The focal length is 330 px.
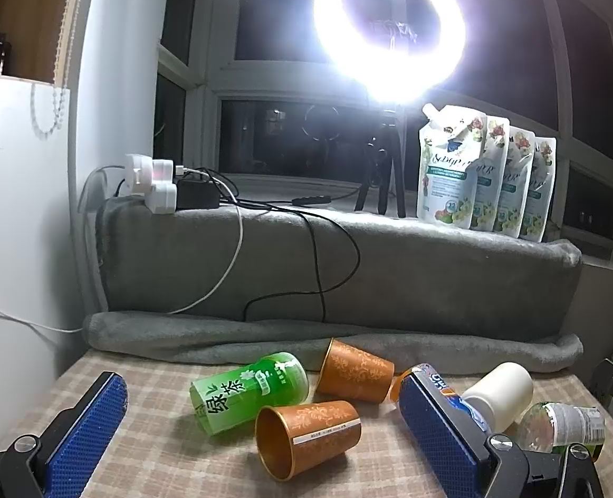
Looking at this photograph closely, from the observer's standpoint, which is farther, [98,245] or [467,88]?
[467,88]

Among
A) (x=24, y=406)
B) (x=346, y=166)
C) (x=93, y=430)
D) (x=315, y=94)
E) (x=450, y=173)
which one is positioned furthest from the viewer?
(x=346, y=166)

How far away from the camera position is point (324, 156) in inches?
45.94

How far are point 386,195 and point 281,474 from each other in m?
0.424

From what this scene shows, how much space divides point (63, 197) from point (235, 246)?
27.4cm

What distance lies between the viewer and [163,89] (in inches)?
34.48

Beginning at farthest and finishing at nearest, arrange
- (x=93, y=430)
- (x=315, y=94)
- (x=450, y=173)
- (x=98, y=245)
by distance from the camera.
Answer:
(x=315, y=94)
(x=450, y=173)
(x=98, y=245)
(x=93, y=430)

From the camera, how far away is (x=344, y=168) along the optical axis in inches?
46.51

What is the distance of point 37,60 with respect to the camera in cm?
28.1

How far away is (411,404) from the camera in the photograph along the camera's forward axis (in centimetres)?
9.6

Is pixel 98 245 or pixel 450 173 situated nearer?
pixel 98 245

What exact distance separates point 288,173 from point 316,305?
82.8cm

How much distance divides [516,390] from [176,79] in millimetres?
1077

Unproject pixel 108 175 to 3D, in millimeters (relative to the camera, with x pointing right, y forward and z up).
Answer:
(-341, 487, 138)

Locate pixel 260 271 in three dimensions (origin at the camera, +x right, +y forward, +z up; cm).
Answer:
(-6.1, 42.5, -3.0)

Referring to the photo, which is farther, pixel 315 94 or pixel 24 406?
pixel 315 94

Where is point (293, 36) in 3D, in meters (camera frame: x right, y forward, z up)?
(-0.020, 1.002, 0.778)

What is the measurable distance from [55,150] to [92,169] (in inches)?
3.69

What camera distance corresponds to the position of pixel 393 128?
0.490m

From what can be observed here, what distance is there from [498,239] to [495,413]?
0.273m

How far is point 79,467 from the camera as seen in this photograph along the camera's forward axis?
0.055 m

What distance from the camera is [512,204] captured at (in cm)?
53.7

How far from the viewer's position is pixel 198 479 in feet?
0.726
